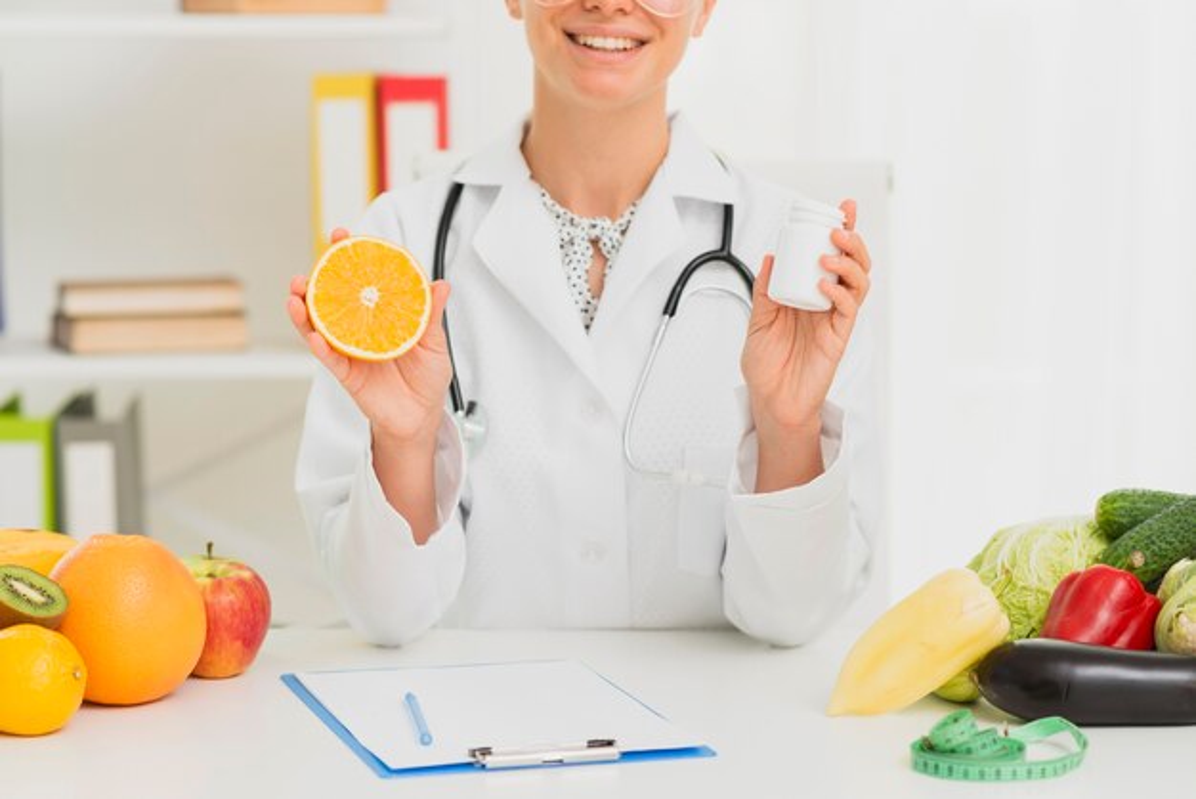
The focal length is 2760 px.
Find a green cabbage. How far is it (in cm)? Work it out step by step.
Position in the image: (1028, 576)
Endpoints: (942, 696), (1072, 517)
Size in pixels = √((1072 - 942)² + (696 - 517)²) = 221 px
Real size ≈ 12.7 cm
Distance = focal length × real size / size in pixels = 2760 × 12.7 / 221 = 158.6 cm
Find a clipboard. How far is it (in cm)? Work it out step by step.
Position in the image: (488, 717)
Endpoints: (285, 683), (713, 752)
Size in pixels = √((713 - 285)² + (752 - 683)²) = 434 px
Real size ≈ 23.5 cm
Distance = focal length × real size / size in pixels = 2760 × 23.5 / 434 = 149.4 cm
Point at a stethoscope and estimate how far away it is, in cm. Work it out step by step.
Position in the image: (723, 255)
Endpoints: (451, 358), (749, 304)
Size in pixels = √((749 - 451)² + (358 - 304)²) = 303 px
Real size ≈ 21.4 cm
Distance = focal length × real size / size in pixels = 2760 × 21.4 / 303 = 194.9 cm
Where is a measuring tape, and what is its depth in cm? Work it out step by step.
Position in the image: (992, 750)
Endpoints: (910, 750), (1086, 748)
Size in pixels = √((1086 - 910)² + (750 - 748)²) = 176 px
Real size ≈ 9.0 cm
Distance = focal length × real size / size in pixels = 2760 × 9.0 / 176 = 141.1 cm
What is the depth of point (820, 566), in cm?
179.3
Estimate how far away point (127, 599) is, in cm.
152.3
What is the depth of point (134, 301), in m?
2.613
